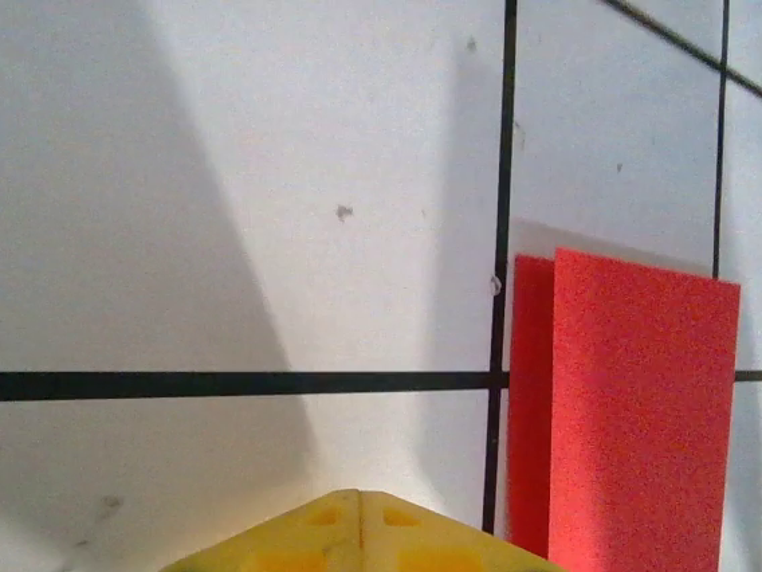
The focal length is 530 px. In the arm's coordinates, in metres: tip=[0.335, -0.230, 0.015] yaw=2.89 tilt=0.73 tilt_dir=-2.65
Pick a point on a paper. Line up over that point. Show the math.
Paper: pixel (637, 430)
Going straight down, the gripper lands at: (339, 511)
Error right in the image ≈ 0.090 m
Error up in the image ≈ 0.007 m
Image right, in the arm's axes = (cos(yaw), sin(yaw)) = (cos(2.89), sin(2.89)) = (-0.969, 0.249)
Image up, in the arm's axes = (-sin(yaw), cos(yaw)) = (-0.249, -0.969)
Move = error right × image right + error up × image up = 0.090 × (-0.969, 0.249) + 0.007 × (-0.249, -0.969) = (-0.089, 0.016) m
Goal = tip + move = (0.335, -0.230) + (-0.089, 0.016) = (0.246, -0.214) m
Length of the move = √((-0.089)² + 0.016²) = 0.090 m
Already lined up (within 0.02 m)? 0.090 ≥ 0.02, so no
